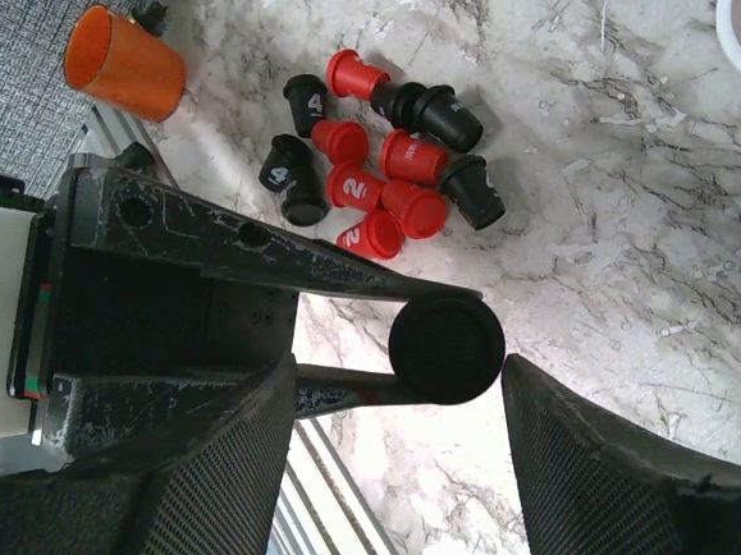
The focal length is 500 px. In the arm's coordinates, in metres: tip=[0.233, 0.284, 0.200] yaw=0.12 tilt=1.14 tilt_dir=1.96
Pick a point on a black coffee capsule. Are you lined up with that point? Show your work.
Black coffee capsule: pixel (439, 115)
Spot straight below the gripper: (403, 372)
Offset right in the picture ≈ -0.054 m (as if seen from straight overhead; perspective puts the point's pixel right of the landing spot)
Offset up in the picture ≈ 0.180 m
Picture right, in the arm's axes = (cos(yaw), sin(yaw)) = (cos(0.12), sin(0.12)) = (0.993, 0.120)
Picture up, in the arm's axes = (-sin(yaw), cos(yaw)) = (-0.120, 0.993)
Move = offset right × picture right + offset up × picture up = -0.054 × (0.993, 0.120) + 0.180 × (-0.120, 0.993) = (-0.075, 0.172) m
Target = tip + move = (0.233, 0.284) + (-0.075, 0.172) = (0.158, 0.456) m
Distance to move = √((-0.075)² + 0.172²) = 0.188 m
Lined up (within 0.02 m)? 0.188 ≥ 0.02, so no
